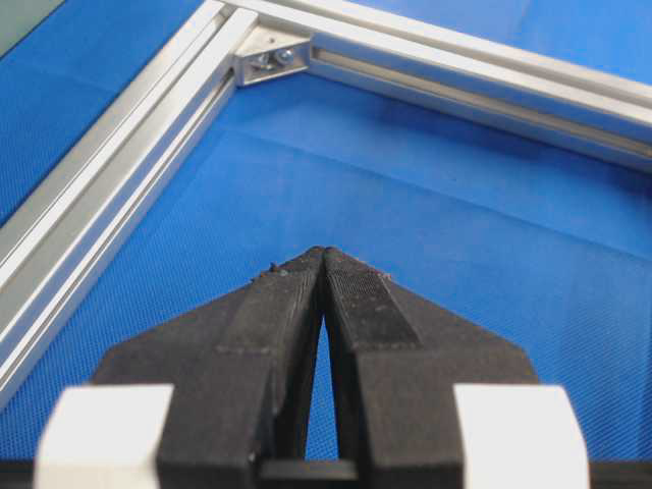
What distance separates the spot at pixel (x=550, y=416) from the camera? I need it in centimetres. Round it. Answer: I'd estimate 7 cm.
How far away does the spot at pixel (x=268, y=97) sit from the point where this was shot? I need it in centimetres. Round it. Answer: Roughly 32 cm.
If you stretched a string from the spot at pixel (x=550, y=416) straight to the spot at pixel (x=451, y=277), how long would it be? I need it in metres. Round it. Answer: Just about 0.19 m.
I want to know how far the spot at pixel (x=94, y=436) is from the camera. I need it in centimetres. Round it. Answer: Roughly 6 cm from the viewpoint.
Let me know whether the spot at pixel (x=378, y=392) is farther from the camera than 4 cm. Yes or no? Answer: Yes.
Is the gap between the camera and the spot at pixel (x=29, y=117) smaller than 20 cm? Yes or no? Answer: No.
